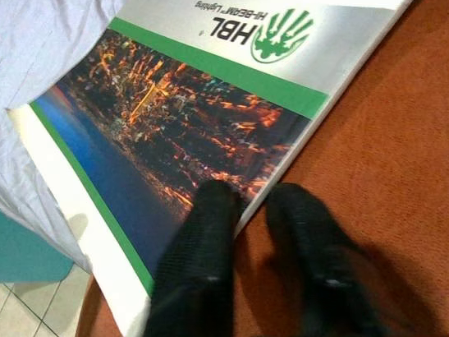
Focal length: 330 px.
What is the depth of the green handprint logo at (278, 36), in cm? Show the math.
Real span ≈ 2.6 cm
Endpoints: (255, 59), (307, 11)
Span in pixels = √((307 - 255)² + (59 - 11)²) = 71 px
Depth = focal length · real span / span in pixels = 330 · 2.6 / 71 = 12.1 cm
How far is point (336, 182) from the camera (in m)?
0.105
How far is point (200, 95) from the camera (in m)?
0.143
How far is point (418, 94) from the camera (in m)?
0.102
